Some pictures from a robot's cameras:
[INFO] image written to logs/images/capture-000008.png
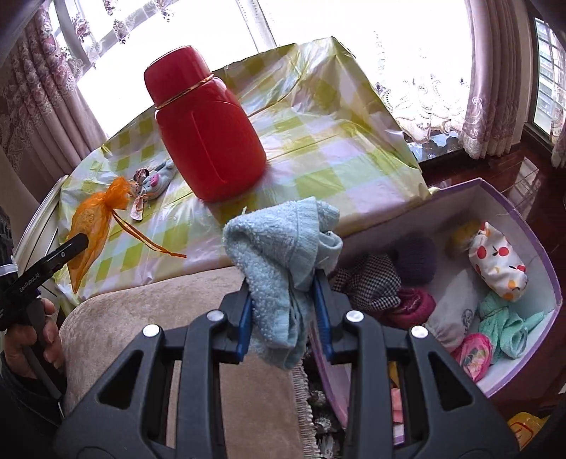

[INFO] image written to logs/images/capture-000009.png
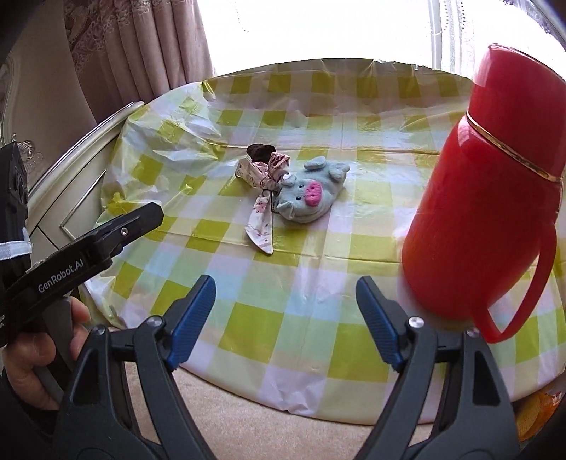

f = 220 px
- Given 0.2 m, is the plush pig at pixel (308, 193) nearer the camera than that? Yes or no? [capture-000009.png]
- No.
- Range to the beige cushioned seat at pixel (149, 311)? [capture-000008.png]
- 0.166 m.
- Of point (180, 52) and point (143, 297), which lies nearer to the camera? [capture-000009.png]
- Point (143, 297).
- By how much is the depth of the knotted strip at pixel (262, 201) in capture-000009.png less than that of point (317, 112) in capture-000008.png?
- 0.113 m.
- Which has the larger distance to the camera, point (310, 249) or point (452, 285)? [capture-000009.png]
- Point (310, 249).
